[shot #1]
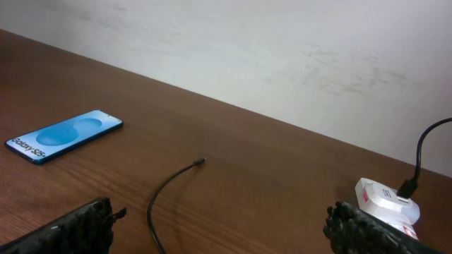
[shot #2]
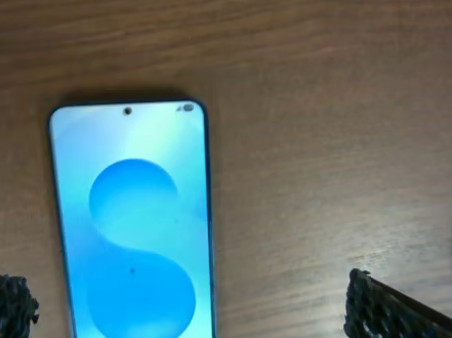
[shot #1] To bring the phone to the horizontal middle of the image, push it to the right.
